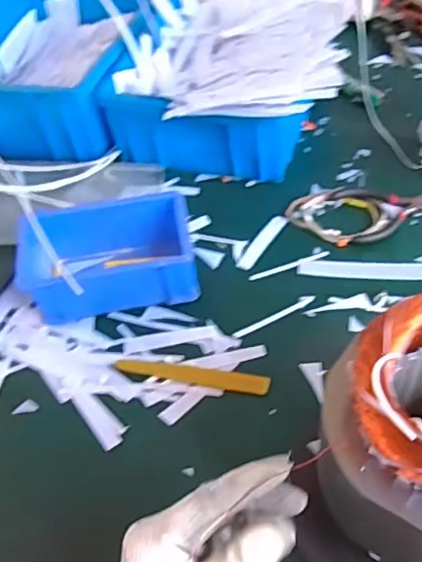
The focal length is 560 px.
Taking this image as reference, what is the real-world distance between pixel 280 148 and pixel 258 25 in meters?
0.171

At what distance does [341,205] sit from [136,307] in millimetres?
238

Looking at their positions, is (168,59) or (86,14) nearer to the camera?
(168,59)

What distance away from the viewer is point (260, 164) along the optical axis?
2.049ft

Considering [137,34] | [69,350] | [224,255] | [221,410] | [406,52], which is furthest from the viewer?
[406,52]

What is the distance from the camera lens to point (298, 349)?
1.544 feet

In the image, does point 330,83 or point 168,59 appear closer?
point 330,83

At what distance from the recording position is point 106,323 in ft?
1.719

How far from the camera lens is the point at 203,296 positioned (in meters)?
0.530

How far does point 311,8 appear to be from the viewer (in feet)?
2.255

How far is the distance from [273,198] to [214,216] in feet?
0.220

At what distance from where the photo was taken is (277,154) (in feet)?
2.013

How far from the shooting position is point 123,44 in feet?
2.234

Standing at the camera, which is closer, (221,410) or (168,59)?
(221,410)

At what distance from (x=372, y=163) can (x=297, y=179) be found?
89mm

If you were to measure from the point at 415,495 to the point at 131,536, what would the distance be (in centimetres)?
15.1

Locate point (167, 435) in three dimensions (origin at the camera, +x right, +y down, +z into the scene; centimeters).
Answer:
(-3.3, 12.3, 43.2)

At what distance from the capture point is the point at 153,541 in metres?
0.271

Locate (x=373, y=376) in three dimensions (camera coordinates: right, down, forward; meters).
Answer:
(0.081, 0.048, 0.264)

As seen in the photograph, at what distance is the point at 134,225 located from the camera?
58.0cm

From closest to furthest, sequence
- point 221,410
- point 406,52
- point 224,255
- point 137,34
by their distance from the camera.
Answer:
point 221,410 < point 224,255 < point 137,34 < point 406,52

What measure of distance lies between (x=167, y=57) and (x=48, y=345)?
0.390 m

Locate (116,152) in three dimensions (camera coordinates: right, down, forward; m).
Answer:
(-0.097, -0.132, 0.679)
